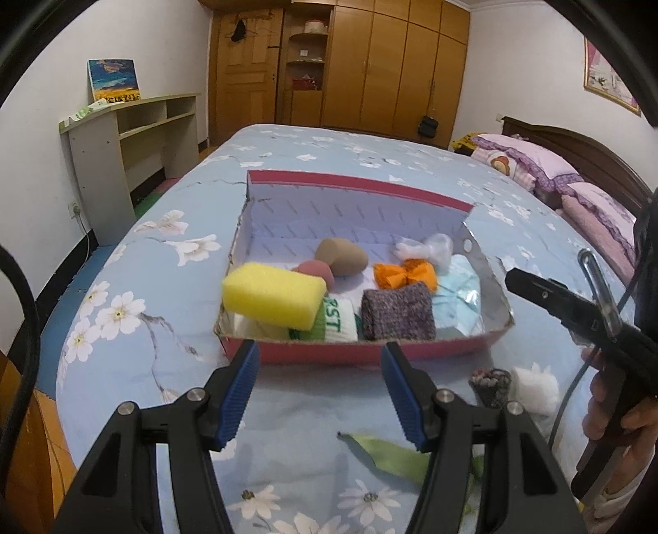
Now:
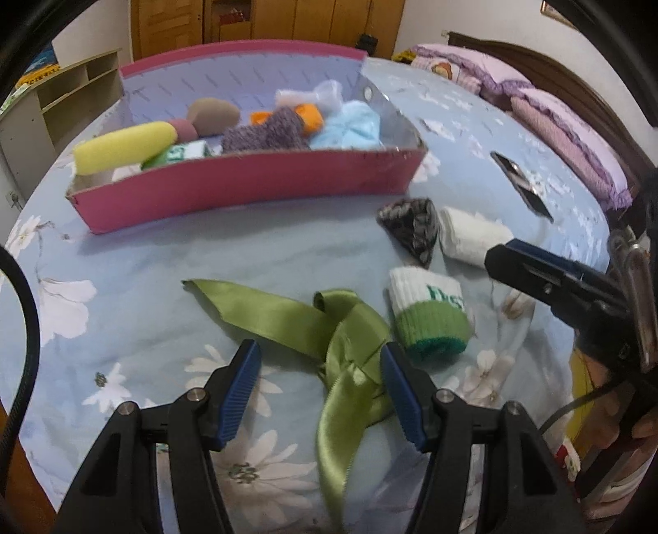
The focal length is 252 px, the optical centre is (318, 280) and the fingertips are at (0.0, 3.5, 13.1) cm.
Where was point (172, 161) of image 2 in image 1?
[332, 329]
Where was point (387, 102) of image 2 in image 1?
[484, 261]
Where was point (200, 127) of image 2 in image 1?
[335, 268]
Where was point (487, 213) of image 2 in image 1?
[542, 360]
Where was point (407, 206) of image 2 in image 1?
[495, 380]
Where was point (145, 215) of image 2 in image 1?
[290, 361]
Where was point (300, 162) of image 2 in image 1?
[436, 348]
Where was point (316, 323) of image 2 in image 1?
[426, 462]
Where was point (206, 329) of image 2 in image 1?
[356, 469]
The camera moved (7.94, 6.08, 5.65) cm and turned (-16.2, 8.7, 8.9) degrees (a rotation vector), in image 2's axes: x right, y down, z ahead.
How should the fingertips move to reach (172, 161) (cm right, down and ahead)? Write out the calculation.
Same point in image 1: (332, 329)
Lens distortion: too large to triangulate
Estimated depth ≈ 13.5 cm
Right of the camera ≈ -9.7 cm
Down from the camera ≈ -8.0 cm
Offset = (right, down, depth) − fingertips = (-9.7, -8.0, 13.5) − (0.0, 3.5, 13.1) = (-9.7, -11.5, 0.4) cm
Is that point where the fingertips would close? no
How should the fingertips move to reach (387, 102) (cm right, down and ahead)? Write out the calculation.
Same point in image 1: (484, 261)
Lens distortion: too large to triangulate
Estimated depth ≈ 20.6 cm
Right of the camera ≈ 7.2 cm
Down from the camera ≈ -18.4 cm
Offset = (right, down, depth) − fingertips = (7.2, -18.4, 20.6) − (0.0, 3.5, 13.1) = (7.2, -21.9, 7.5) cm
Is that point where the fingertips would close? no
